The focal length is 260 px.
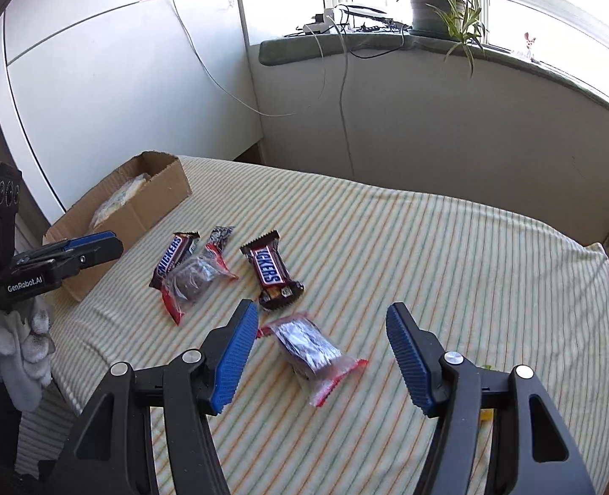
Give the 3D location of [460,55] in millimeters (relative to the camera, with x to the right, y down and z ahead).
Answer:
(320, -401, 359)

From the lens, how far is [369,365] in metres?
0.176

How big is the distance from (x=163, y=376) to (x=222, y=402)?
20mm

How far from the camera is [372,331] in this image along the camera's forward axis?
196 millimetres

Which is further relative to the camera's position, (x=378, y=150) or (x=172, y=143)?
(x=378, y=150)

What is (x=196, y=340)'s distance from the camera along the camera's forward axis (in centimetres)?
20.9

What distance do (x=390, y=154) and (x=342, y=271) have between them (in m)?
0.485

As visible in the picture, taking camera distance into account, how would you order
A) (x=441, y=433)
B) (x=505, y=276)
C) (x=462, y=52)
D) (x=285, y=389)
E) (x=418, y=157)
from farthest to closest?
1. (x=418, y=157)
2. (x=462, y=52)
3. (x=505, y=276)
4. (x=285, y=389)
5. (x=441, y=433)

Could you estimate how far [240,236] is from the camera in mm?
293

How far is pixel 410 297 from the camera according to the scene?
21.0 cm

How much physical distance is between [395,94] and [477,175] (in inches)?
11.05

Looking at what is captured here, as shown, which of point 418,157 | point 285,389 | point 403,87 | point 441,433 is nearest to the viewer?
point 441,433

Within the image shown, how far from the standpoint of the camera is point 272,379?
180mm

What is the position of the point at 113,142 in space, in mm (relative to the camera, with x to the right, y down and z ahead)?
(-387, -204, 384)

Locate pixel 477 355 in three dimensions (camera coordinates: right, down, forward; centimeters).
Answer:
(13.5, 8.7, 15.9)

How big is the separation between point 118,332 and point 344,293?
242 mm

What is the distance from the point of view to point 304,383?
0.538 ft

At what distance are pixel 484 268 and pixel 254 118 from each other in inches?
29.57

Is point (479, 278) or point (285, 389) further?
point (479, 278)

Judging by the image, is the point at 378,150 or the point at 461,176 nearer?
the point at 461,176

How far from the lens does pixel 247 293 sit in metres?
0.240

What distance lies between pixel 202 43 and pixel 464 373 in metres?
0.736

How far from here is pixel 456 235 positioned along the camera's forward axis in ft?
0.804
